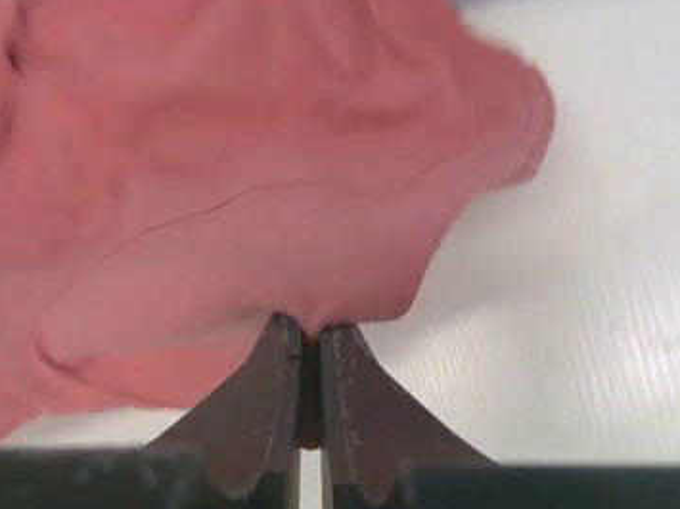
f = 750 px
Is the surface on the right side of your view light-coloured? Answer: Yes, it's whitish.
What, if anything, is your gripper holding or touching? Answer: My gripper's fingertips are pinching the edge of a reddish-pink piece of fabric.
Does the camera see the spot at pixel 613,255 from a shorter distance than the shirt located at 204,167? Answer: Yes
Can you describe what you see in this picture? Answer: A crumpled reddish-pink piece of fabric lies on a pale surface, with the dark fingers of my gripper at its lower edge.
